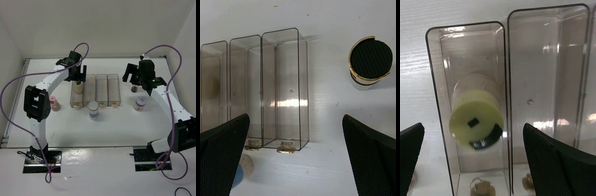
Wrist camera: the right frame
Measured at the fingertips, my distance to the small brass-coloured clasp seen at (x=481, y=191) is 15.7 cm.
